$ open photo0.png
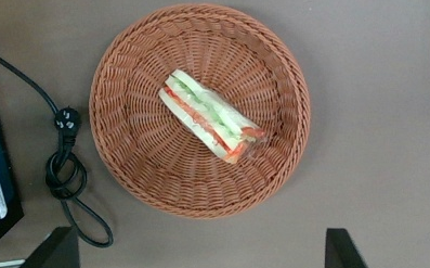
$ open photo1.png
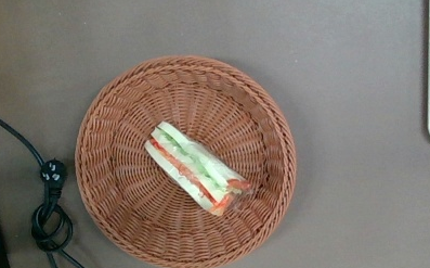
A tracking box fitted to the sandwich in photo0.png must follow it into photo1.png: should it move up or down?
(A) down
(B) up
A
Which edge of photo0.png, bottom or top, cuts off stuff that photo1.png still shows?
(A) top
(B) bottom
A
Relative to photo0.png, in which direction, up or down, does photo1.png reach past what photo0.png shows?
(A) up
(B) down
A
